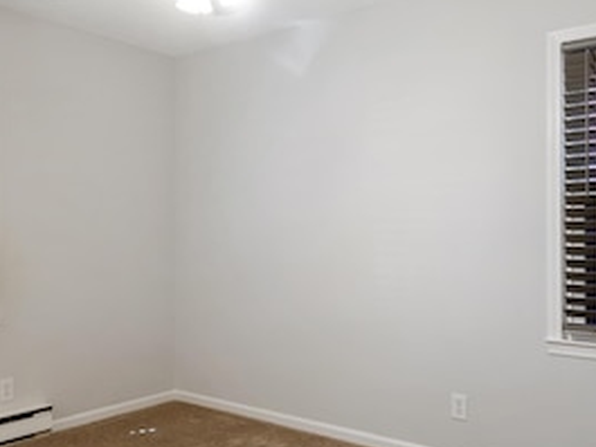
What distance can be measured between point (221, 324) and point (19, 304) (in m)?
1.36

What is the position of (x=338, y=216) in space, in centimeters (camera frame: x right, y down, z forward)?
(23, -4, 391)

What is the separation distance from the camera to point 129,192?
4.39 metres

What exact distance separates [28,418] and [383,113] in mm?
2710

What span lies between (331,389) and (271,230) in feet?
3.50

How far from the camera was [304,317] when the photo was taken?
407cm

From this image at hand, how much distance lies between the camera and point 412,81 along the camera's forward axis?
11.9ft

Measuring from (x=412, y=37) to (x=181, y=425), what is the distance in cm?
271

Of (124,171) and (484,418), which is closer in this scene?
(484,418)

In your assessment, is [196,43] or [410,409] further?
[196,43]

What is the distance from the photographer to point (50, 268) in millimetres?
3893

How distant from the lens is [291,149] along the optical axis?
13.5 feet

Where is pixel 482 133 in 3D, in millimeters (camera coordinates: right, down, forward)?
(924, -459, 3392)

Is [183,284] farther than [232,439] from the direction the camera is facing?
Yes

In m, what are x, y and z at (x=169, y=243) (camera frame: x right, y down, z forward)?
(-0.96, 0.15, 4.71)

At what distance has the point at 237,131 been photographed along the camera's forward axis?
4.38m

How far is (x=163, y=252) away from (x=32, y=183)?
1.16 meters

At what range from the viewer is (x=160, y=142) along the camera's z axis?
4.64 metres

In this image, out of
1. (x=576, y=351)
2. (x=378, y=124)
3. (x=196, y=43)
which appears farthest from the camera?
(x=196, y=43)

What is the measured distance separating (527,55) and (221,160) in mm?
2075

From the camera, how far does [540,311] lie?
323 centimetres

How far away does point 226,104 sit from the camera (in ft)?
14.6

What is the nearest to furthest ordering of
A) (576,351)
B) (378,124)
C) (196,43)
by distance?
(576,351) < (378,124) < (196,43)
